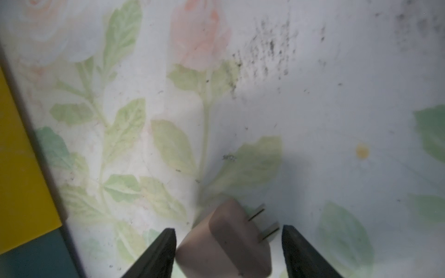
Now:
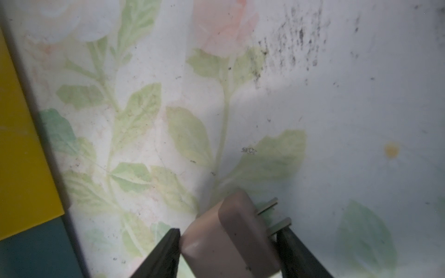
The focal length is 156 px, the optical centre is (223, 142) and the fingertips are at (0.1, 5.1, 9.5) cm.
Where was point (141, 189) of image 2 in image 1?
[132, 199]
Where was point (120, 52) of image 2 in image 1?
[106, 70]
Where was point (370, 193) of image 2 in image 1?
[344, 193]
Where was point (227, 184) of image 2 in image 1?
[211, 190]
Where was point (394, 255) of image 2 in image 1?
[371, 252]
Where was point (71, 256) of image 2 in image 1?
[70, 265]
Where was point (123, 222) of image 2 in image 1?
[117, 230]
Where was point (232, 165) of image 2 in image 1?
[214, 173]
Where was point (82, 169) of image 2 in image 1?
[76, 182]
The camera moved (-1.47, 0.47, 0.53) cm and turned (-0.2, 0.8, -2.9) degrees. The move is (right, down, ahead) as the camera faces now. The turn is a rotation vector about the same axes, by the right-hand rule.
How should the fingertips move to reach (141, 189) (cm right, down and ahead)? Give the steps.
Match in image 1: (132, 199)
Lens distortion: small
Corrected for the turn = (132, 199) rotated by (0.2, -0.8, 2.9) degrees = (126, 194)
Shift in x = 126 - 141 = -15 px
Pixels from centre = 126 - 223 = -97 px
Depth = (focal length * move right - pixels from centre * move ahead) / shift = (156 * (-1.47) - (-97) * 0.53) / (-15) = (-229.32 - (-51.41)) / (-15) = -177.91 / (-15) = 11.9 cm
Right of the camera ≈ -6.3 cm
Down from the camera ≈ 3.3 cm
Offset = (right, down, depth) - fingertips = (-6.3, 3.3, 11.9) - (0.1, 5.1, 9.5) = (-6.4, -1.8, 2.4) cm
Between the fingers? no
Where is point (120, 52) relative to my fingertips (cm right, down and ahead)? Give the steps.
Match in image 1: (106, 70)
Lens distortion: small
Corrected for the turn = (106, 70) rotated by (0.2, -0.8, 2.9) degrees = (106, 63)
Shift in x = 106 - 120 = -14 px
Pixels from centre = 106 - 223 = -117 px
Depth = (focal length * move right - pixels from centre * move ahead) / shift = (156 * (-1.47) - (-117) * 0.53) / (-14) = (-229.32 - (-62.01)) / (-14) = -167.31 / (-14) = 12.0 cm
Right of the camera ≈ -8.0 cm
Down from the camera ≈ -6.6 cm
Offset = (right, down, depth) - fingertips = (-8.0, -6.6, 12.0) - (0.1, 5.1, 9.5) = (-8.1, -11.7, 2.5) cm
Between the fingers? no
